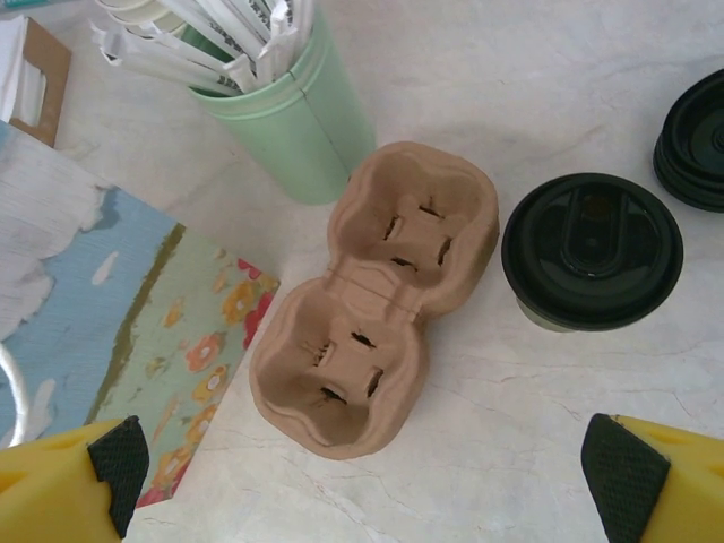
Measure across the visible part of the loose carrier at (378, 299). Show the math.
Actual size: about 21.1 cm
Edges: (298, 443), (458, 156)
Size in the image = sqrt((458 - 298)^2 + (443 - 156)^2) = 329 px
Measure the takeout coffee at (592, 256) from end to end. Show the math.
Actual size: about 8.3 cm
Edges: (592, 173), (592, 330)
Size in the image = 330 - 173 = 157 px
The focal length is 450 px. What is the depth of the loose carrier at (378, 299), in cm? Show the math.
Depth = focal length * actual size / size in the image = 450 * 21.1 / 329 = 28.9 cm
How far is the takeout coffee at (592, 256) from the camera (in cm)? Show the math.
Depth = focal length * actual size / size in the image = 450 * 8.3 / 157 = 23.8 cm
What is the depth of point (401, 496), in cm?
33.2
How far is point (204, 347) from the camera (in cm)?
34.2
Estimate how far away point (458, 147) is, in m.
0.398
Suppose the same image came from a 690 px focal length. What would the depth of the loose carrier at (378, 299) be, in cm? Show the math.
Depth = focal length * actual size / size in the image = 690 * 21.1 / 329 = 44.3 cm
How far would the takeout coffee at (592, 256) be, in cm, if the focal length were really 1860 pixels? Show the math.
Depth = focal length * actual size / size in the image = 1860 * 8.3 / 157 = 98.3 cm
